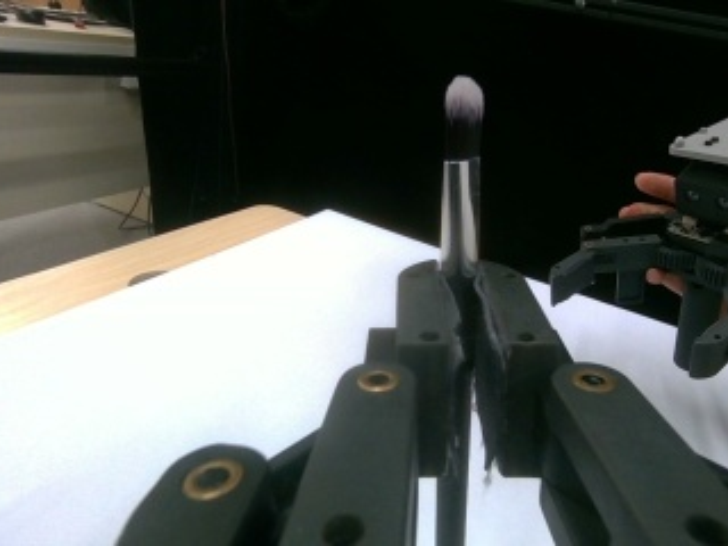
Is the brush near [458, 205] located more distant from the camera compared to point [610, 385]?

Yep.

